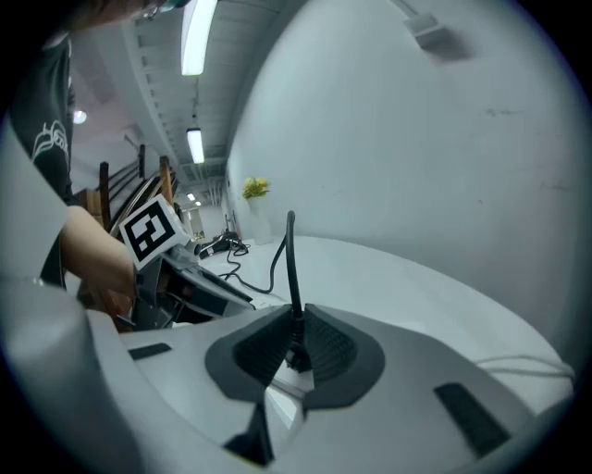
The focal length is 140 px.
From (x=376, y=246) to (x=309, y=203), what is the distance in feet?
1.23

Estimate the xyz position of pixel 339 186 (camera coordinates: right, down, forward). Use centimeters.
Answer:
(16.0, -18.4, 48.6)

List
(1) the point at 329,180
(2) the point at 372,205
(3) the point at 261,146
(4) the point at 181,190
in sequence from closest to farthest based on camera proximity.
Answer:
(2) the point at 372,205, (1) the point at 329,180, (3) the point at 261,146, (4) the point at 181,190

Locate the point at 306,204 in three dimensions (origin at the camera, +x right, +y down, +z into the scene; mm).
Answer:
(51, -162, 689)

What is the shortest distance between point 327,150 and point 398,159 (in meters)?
0.28

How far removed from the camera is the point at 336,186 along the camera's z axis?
0.50 m

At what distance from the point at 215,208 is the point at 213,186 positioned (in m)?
0.66

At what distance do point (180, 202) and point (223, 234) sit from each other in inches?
165.08

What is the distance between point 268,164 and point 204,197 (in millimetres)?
3763

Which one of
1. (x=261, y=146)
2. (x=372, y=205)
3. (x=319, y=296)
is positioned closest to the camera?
(x=319, y=296)

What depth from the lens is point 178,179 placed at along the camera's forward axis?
3.02 meters

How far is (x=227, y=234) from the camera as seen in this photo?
2.369ft

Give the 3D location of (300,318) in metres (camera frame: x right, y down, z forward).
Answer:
(0.003, 0.064, 0.101)

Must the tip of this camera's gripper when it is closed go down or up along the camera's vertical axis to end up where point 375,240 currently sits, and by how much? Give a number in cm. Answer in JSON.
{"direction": "up", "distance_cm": 4.1}

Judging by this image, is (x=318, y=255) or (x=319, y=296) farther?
(x=318, y=255)

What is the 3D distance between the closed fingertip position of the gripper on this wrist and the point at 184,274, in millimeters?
124

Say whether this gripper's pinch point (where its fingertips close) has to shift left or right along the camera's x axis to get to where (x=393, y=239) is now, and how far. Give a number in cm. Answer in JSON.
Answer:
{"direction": "right", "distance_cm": 28.5}

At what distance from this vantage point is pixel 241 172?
1.77 m

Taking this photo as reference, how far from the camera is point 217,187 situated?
12.043 feet

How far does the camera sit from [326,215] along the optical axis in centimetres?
58.1

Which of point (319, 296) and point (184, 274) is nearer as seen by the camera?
point (184, 274)

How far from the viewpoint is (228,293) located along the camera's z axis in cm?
16.1

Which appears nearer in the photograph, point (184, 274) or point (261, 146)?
point (184, 274)

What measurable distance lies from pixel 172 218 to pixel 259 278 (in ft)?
0.84

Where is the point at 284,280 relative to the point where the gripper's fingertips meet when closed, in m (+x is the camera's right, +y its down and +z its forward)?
(-0.021, 0.048, 0.208)

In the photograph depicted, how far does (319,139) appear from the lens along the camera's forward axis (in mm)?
507

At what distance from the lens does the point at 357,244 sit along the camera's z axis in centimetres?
44.4
